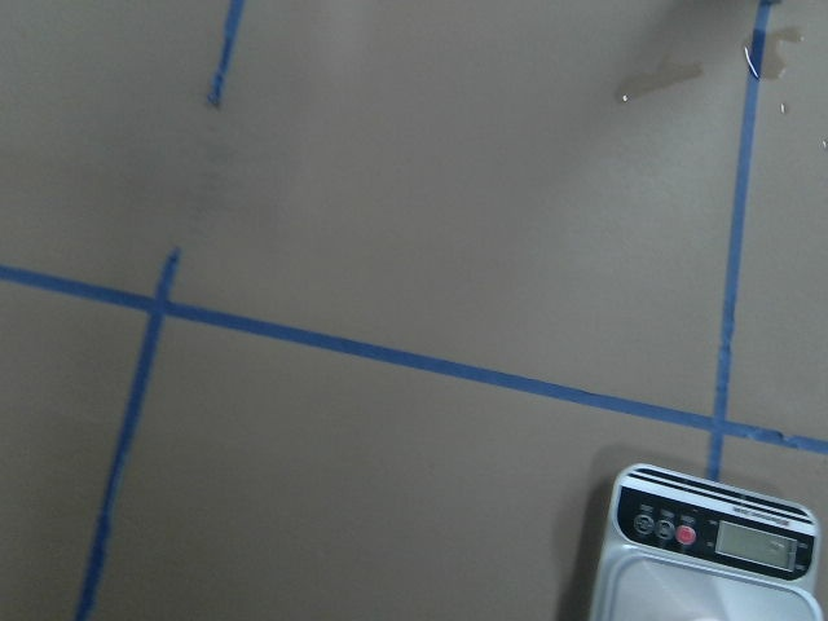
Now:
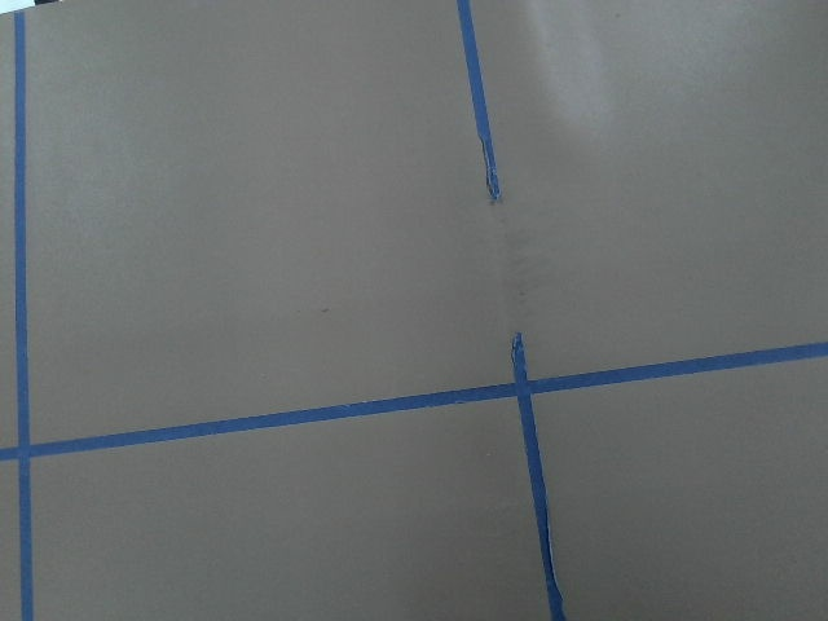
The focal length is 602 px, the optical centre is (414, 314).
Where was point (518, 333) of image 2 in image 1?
[177, 248]
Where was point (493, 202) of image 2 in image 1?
[209, 105]
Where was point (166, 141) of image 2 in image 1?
out of view
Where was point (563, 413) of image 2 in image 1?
[189, 345]
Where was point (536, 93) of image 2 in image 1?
[300, 13]
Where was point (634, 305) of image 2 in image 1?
[306, 263]
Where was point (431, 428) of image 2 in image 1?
[43, 314]
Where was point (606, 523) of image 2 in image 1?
[185, 469]
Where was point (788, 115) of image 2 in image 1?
[530, 135]
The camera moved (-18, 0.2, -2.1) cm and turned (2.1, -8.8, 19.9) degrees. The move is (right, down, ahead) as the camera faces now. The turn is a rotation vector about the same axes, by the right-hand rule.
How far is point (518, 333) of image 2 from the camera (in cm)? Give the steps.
In image 1: (177, 248)
Lens distortion: small
With the camera's turn undone = (177, 248) rotated by (-2.1, 8.8, -19.9) degrees = (273, 337)
Shift in x = 273 - 518 = -245 px
Pixels from centre = 273 - 414 = -141 px
Depth = (focal length * move right - pixels from centre * move ahead) / shift = (602 * (-18) - (-141) * (-2.1)) / (-245) = (-10836 - 296.1) / (-245) = -11132.1 / (-245) = 45.4 cm
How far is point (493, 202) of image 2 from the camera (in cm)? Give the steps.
In image 1: (209, 105)
Lens distortion: small
With the camera's turn undone = (209, 105) rotated by (-2.1, 8.8, -19.9) degrees = (257, 200)
Shift in x = 257 - 493 = -236 px
Pixels from centre = 257 - 414 = -157 px
Depth = (focal length * move right - pixels from centre * move ahead) / shift = (602 * (-18) - (-157) * (-2.1)) / (-236) = (-10836 - 329.7) / (-236) = -11165.7 / (-236) = 47.3 cm
